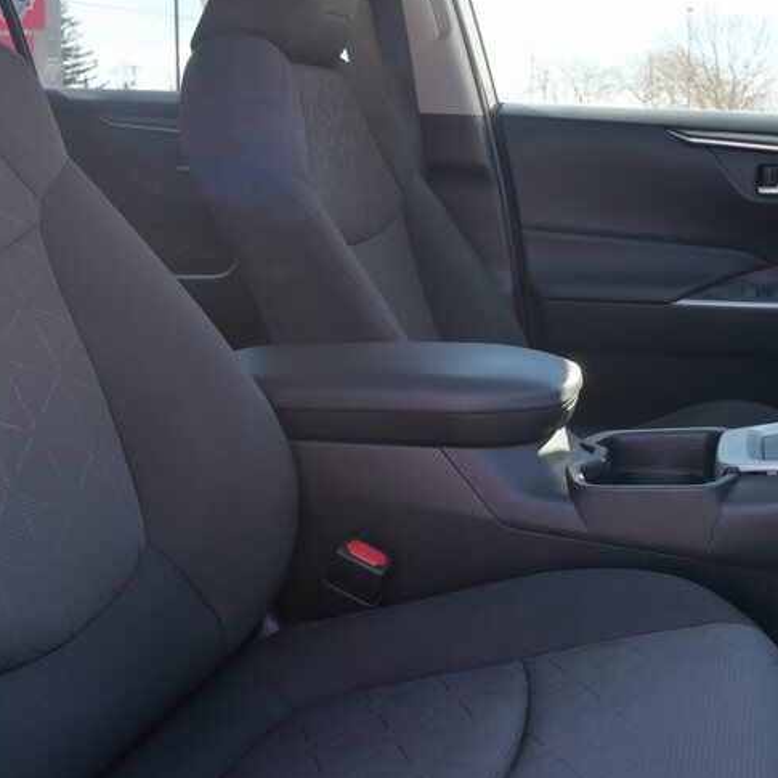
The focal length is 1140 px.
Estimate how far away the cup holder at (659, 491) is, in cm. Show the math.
Edges: (567, 482), (732, 482)
True size ≈ 14.9 cm
Size in the image = 732 - 567 = 165 px
Distance from the camera = focal length × true size / size in the image = 1140 × 14.9 / 165 = 102.9 cm
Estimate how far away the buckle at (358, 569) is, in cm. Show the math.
Edges: (372, 543), (346, 600)
True size ≈ 5.3 cm
Size in the image = √((372 - 346)² + (600 - 543)²) = 63 px
Distance from the camera = focal length × true size / size in the image = 1140 × 5.3 / 63 = 95.9 cm
